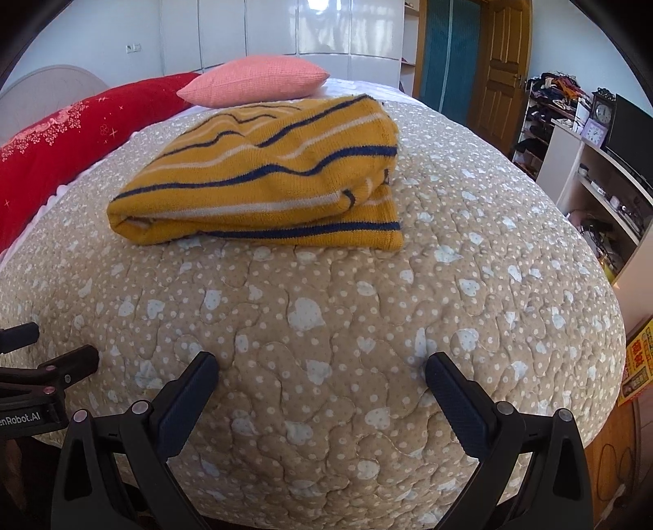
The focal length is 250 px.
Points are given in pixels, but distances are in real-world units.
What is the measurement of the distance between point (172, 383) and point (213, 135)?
16.1 centimetres

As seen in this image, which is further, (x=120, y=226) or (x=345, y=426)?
(x=120, y=226)

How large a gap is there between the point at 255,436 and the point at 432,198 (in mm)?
209

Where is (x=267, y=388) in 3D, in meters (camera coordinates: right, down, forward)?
(-0.025, 0.050, 0.106)

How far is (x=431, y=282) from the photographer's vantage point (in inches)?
5.24

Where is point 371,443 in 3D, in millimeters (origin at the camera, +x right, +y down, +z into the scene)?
(23, 75, 96)

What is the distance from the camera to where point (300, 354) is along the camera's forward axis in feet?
0.37

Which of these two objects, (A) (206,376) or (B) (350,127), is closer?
(A) (206,376)

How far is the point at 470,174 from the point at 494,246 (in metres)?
0.14

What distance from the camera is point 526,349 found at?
0.11m

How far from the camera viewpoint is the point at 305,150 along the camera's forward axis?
0.420 ft

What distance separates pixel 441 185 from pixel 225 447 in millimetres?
262

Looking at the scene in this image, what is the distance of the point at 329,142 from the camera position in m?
0.12

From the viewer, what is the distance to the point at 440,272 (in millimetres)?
138

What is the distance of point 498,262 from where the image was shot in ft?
0.48

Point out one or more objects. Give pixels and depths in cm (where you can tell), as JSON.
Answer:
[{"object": "screen", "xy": [634, 146]}, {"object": "wooden door", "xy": [504, 65]}, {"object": "sweater", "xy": [265, 179], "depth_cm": 12.5}]

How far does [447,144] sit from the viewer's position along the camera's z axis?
30.5cm
